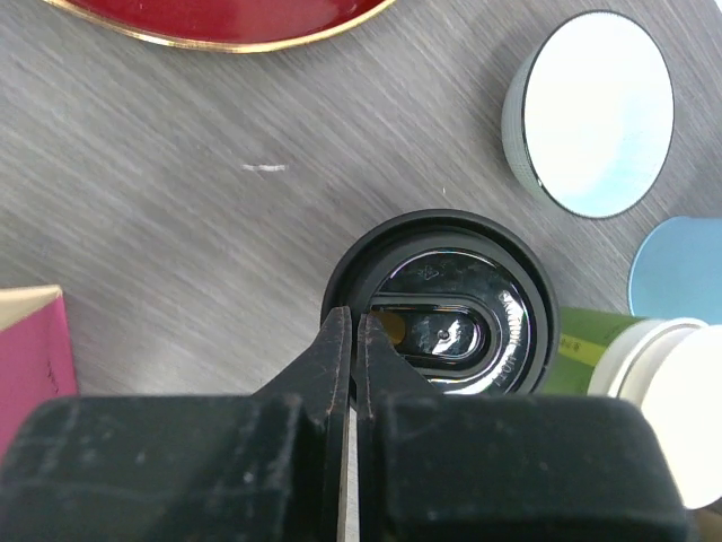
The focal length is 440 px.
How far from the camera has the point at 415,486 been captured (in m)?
0.031

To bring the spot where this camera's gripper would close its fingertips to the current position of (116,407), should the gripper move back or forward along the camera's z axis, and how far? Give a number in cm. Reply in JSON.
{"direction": "back", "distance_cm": 11.5}

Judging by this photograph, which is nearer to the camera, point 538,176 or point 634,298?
point 538,176

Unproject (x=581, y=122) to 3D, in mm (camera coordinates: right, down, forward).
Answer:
(140, -95, 281)

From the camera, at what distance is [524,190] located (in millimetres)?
304

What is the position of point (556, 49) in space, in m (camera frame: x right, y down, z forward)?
(0.108, -0.123, 0.243)

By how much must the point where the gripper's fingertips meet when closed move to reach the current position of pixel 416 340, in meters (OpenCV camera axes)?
(0.022, 0.007, 0.009)

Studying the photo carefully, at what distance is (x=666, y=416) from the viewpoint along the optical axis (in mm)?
205

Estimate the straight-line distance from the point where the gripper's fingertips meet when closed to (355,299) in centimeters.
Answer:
0.8

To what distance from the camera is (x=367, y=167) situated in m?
0.263

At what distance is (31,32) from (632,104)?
0.327 meters

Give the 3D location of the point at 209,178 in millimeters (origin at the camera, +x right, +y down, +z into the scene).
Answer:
(-82, -49, 234)

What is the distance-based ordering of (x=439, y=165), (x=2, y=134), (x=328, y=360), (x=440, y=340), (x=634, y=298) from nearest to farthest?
(x=328, y=360) → (x=440, y=340) → (x=2, y=134) → (x=439, y=165) → (x=634, y=298)

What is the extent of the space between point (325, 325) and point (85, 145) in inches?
6.70

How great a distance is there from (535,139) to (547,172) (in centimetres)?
2.2

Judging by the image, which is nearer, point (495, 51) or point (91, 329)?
point (91, 329)

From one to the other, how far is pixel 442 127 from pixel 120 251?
19.8 centimetres

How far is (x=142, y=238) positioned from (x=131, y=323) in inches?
1.77

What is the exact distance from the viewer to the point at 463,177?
0.286 meters

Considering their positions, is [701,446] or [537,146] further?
[537,146]

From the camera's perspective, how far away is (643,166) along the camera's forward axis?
0.271 metres

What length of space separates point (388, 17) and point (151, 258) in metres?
0.190

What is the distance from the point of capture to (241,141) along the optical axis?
0.778 feet

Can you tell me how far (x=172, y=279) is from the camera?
0.234 metres

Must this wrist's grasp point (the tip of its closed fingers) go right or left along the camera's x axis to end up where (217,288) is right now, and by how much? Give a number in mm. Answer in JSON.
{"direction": "left", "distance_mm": 77}

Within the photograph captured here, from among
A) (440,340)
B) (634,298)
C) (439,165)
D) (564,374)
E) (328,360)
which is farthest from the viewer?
(634,298)

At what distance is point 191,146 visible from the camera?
229 mm
